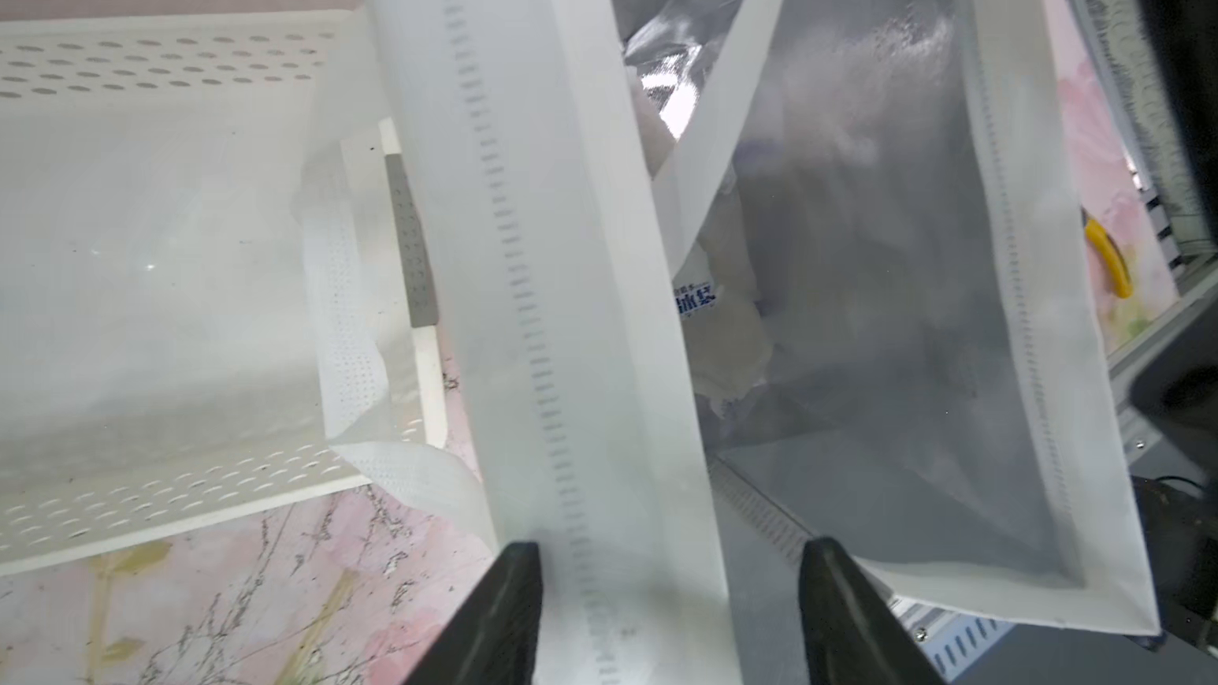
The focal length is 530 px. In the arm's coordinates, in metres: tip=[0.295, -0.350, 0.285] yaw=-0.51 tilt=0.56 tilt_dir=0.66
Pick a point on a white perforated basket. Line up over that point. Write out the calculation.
White perforated basket: at (121, 373)
Where the gripper would land: (671, 571)
Offset right in the picture: about -0.256 m
Offset up in the picture: about 0.005 m
Picture right, in the arm's axes = (cos(yaw), sin(yaw)) = (cos(-0.51), sin(-0.51)) = (0.873, -0.488)
Picture up, in the arm's axes = (-sin(yaw), cos(yaw)) = (0.488, 0.873)
Move = offset right * picture right + offset up * picture up = -0.256 * (0.873, -0.488) + 0.005 * (0.488, 0.873) = (-0.221, 0.129) m
New position = tip + move = (0.295, -0.350) + (-0.221, 0.129) = (0.074, -0.221) m
Length of the move = sqrt((-0.221)^2 + 0.129^2) = 0.256 m
Lined up before the move (within 0.02 m)? 0.256 >= 0.02, so no
